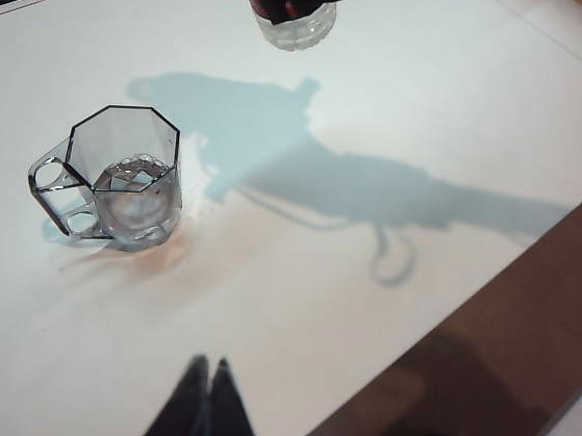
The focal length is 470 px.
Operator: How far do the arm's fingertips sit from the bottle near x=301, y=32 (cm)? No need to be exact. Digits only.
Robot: 31
